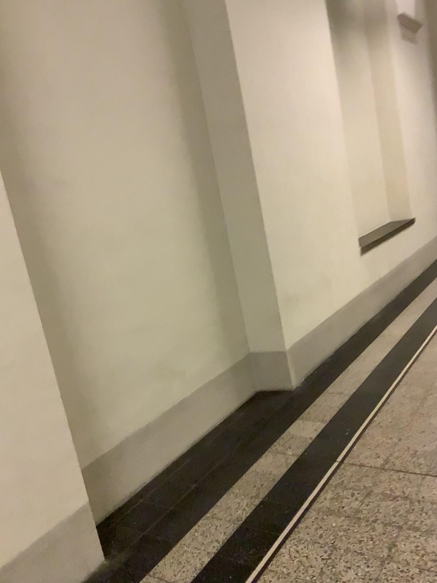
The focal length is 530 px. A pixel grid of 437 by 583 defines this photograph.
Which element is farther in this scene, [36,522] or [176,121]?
[176,121]

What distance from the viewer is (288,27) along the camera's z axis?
13.3ft

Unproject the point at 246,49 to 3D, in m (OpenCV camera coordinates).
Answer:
(0.18, -1.62, 3.55)

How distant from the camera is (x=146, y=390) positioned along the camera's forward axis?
293cm

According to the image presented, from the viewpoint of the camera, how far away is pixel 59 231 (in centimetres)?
249

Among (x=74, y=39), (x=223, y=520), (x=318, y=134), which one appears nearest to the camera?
(x=223, y=520)

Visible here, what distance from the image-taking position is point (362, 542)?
81.8 inches

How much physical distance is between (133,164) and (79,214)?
518 mm

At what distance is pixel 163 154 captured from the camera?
3.16m

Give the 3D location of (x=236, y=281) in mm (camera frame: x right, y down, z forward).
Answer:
(122, -71, 3669)

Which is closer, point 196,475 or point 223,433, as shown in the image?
point 196,475

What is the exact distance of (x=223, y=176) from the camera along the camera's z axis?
3.53 metres

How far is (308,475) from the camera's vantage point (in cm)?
261

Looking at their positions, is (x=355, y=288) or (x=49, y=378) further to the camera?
(x=355, y=288)

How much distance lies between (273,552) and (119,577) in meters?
0.64

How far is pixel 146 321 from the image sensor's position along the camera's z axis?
9.71 feet

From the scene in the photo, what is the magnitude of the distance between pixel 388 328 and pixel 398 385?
1295 millimetres

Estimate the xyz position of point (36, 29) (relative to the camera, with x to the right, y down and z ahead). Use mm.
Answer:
(-836, -1204, 2439)

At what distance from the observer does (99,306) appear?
268 cm

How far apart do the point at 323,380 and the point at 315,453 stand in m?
1.02

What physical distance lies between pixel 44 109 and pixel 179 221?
1061 mm

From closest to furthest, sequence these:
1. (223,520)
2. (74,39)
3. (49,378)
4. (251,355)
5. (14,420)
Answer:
(14,420) → (49,378) → (223,520) → (74,39) → (251,355)

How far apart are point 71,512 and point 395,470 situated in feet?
4.86
